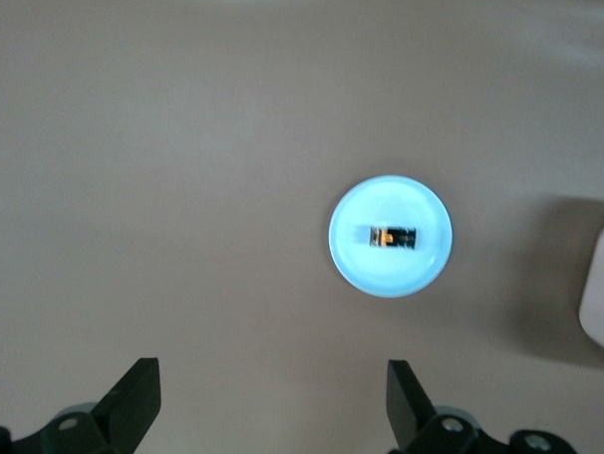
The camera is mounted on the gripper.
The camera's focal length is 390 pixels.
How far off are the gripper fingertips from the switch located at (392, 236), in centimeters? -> about 44.1 centimetres
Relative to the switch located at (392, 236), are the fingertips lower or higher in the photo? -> lower
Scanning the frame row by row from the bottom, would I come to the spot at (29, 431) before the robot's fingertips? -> yes
